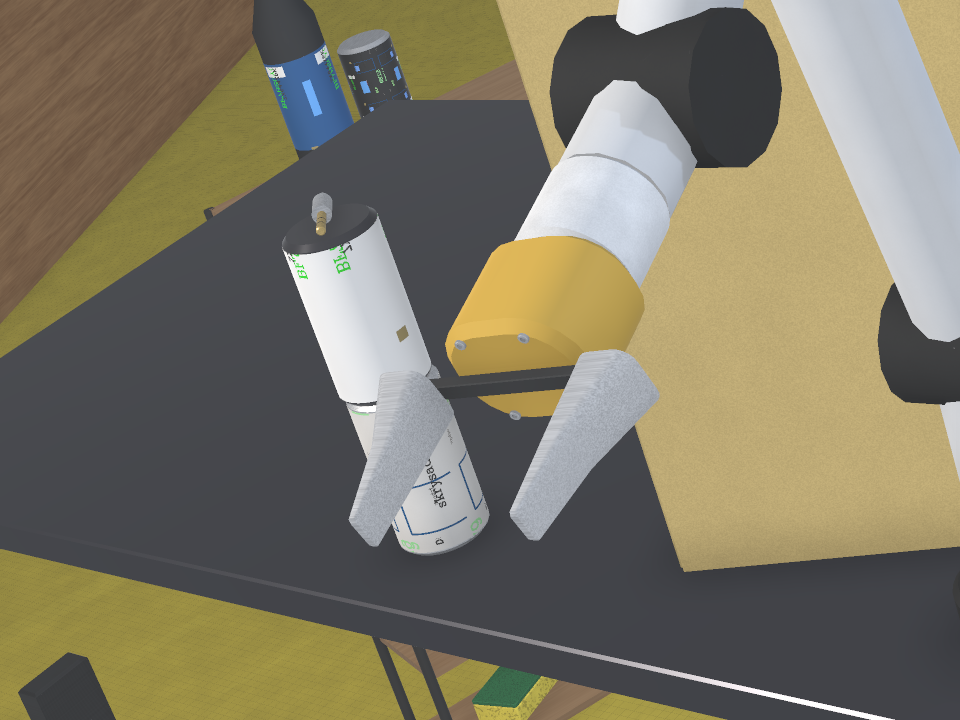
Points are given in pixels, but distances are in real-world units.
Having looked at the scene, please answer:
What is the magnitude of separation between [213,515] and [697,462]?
47.4cm

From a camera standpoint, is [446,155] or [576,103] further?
[446,155]

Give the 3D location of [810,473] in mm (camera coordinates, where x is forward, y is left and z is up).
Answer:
(1424, -200, -69)

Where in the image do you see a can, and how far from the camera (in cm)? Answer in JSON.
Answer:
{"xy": [355, 301], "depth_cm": 152.4}

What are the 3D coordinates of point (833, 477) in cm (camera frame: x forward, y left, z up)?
(142.0, -21.4, -7.1)

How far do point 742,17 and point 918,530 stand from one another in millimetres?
475

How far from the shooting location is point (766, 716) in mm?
1356

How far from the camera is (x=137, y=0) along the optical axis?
5832 mm

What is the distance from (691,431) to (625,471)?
0.203m

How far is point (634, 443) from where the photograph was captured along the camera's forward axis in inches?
65.60

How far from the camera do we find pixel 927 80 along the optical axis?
1.146 metres

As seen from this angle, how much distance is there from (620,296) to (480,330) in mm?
60

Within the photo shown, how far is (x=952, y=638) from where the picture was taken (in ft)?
4.384

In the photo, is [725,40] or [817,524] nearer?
[725,40]

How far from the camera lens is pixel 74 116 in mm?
5468

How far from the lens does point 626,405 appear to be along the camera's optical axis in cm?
92.7

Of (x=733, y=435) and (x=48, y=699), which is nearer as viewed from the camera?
(x=733, y=435)

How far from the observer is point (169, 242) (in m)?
5.177
